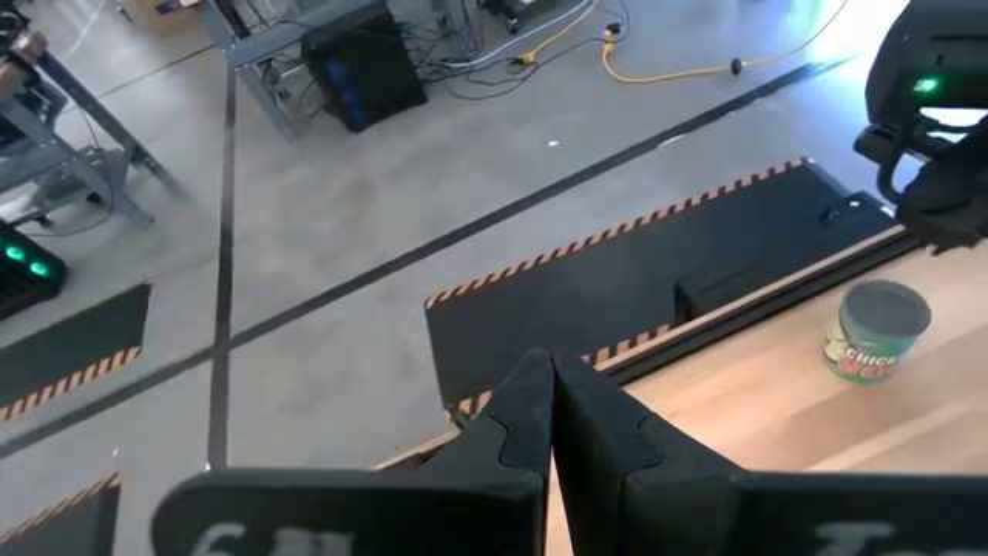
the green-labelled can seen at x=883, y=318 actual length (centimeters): 10
